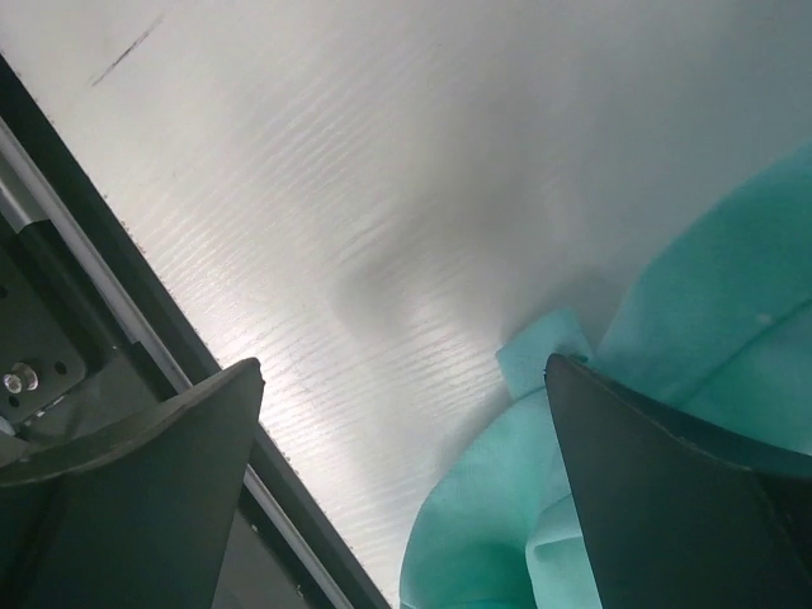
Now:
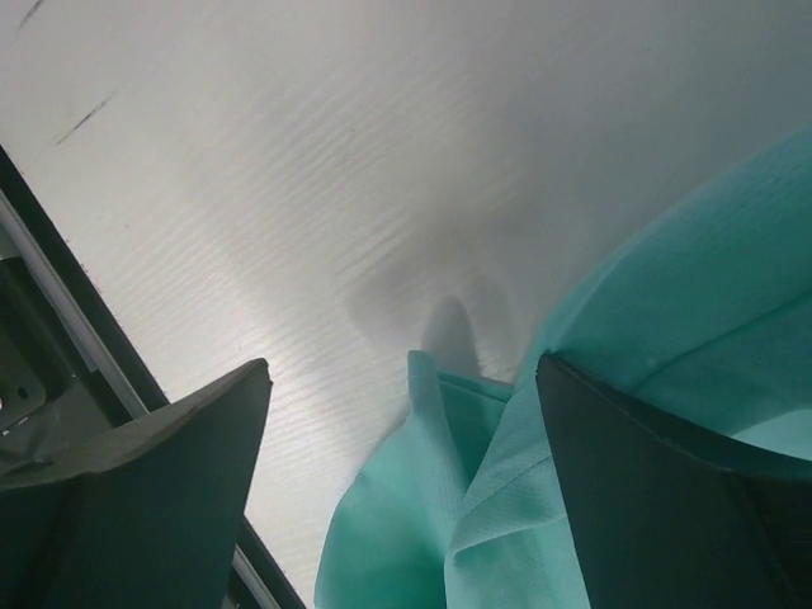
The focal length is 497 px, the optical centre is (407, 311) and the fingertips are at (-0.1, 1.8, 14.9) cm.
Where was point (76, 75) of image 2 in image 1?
[115, 2]
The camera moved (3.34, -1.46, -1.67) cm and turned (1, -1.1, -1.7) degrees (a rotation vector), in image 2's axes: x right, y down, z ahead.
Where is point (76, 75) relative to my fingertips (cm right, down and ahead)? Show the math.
Match in image 1: (115, 2)
Lens distortion: small
With the camera's turn undone = (115, 2) rotated by (-1, 1.1, 1.7) degrees = (140, 9)
Disparity in y = 9 - 75 = -66 px
Pixels from centre = 9 - 311 = -302 px
Depth = (focal length * move down - pixels from centre * move ahead) / disparity = (497 * (-1.46) - (-302) * (-1.67)) / (-66) = (-725.62 - 504.34) / (-66) = -1229.96 / (-66) = 18.6 cm
Right of the camera: about -12.6 cm
Down from the camera: about -9.0 cm
From the fingertips = (right, down, depth) - fingertips = (-12.6, -9.0, 18.6) - (-0.1, 1.8, 14.9) = (-12.5, -10.8, 3.7) cm
Would closing now pinch that exact spot? no
